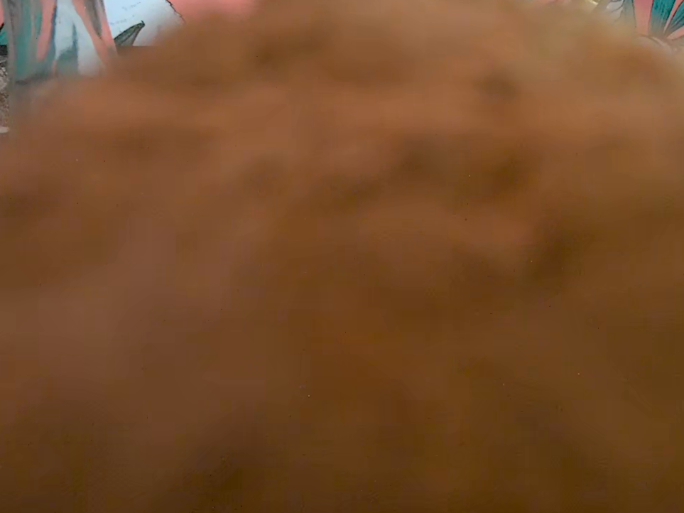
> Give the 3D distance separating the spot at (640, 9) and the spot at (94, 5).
30.0 inches.
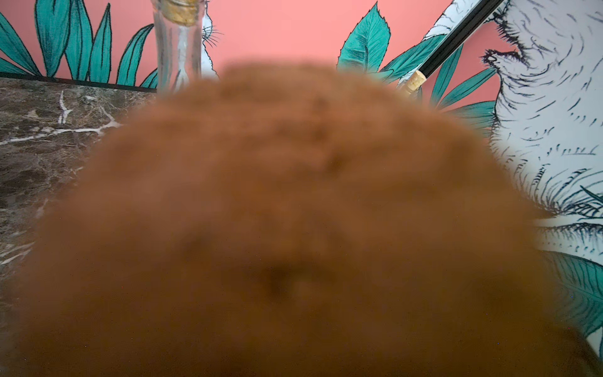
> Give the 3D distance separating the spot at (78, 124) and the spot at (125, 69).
5.6 inches.
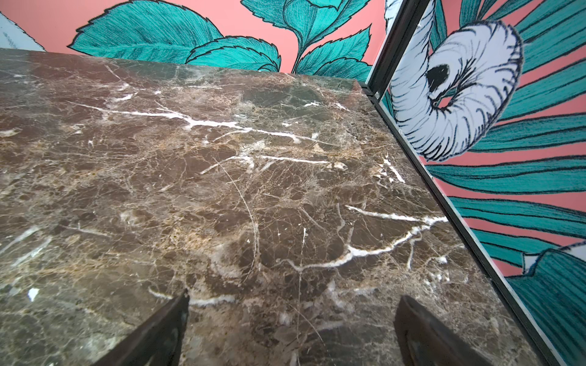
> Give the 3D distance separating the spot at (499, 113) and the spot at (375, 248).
9.0 inches.
